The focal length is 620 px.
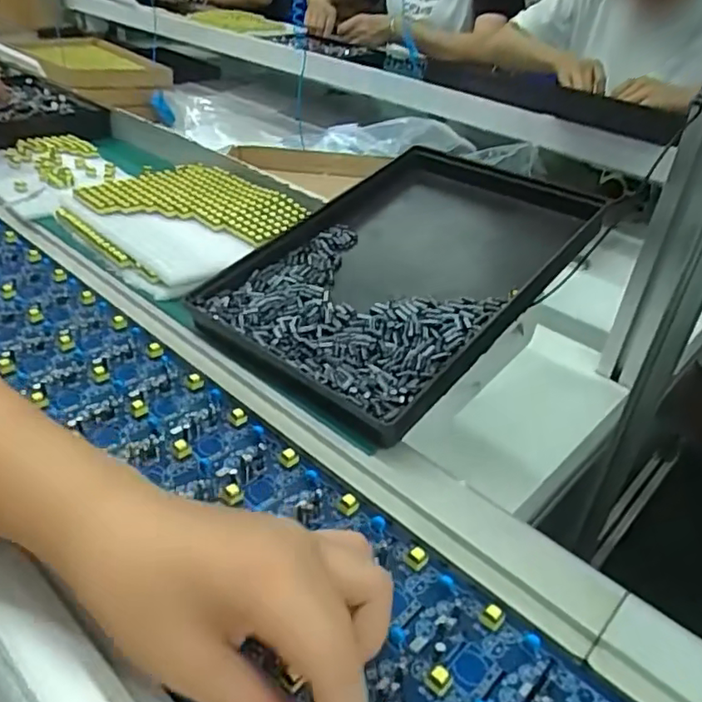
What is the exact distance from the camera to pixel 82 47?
4.318 ft

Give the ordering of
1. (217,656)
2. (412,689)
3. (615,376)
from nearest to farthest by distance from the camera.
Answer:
(217,656) < (412,689) < (615,376)

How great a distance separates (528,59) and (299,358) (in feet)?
2.990

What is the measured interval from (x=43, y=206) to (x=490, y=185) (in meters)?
0.424

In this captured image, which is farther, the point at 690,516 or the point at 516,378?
the point at 690,516

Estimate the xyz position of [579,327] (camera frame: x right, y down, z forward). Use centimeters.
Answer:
(25.8, -2.7, 70.1)

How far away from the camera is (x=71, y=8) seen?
1577 millimetres

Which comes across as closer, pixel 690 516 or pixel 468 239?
pixel 468 239

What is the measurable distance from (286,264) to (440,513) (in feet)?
0.804

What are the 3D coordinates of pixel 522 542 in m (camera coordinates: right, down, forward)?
(0.093, 0.104, 0.335)

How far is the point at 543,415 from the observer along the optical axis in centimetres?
58.5

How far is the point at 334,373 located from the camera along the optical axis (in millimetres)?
399

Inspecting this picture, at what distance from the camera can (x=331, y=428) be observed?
0.389 m

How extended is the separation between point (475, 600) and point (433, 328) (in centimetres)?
18.9

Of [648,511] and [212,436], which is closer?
[212,436]

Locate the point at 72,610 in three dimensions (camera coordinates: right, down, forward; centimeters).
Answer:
(-12.4, 11.6, 27.7)

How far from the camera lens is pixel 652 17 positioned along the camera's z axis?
1.068 m

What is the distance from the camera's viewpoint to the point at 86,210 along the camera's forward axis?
0.566 metres

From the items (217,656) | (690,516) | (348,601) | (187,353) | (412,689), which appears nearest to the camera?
(217,656)

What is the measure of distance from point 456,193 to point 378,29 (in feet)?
2.914

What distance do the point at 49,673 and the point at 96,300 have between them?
12.39 inches

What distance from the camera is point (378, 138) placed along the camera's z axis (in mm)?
947

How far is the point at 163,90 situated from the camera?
1.178 meters
